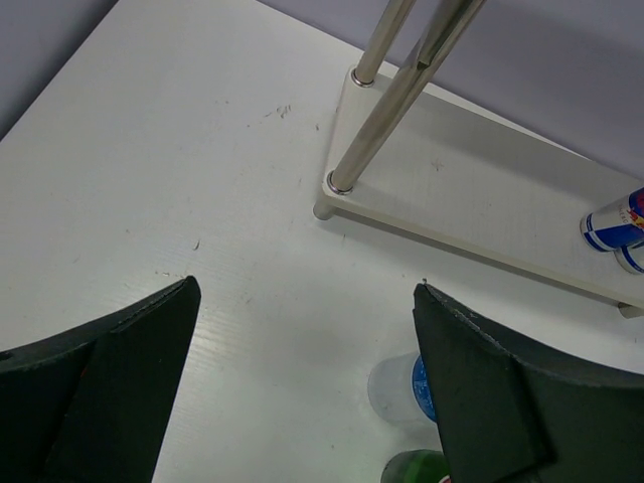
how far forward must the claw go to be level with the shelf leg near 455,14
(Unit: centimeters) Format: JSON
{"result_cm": 16.9}

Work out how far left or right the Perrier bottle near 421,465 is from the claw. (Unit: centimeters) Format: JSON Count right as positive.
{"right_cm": 9.3}

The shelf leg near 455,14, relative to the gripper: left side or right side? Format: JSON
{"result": "right"}

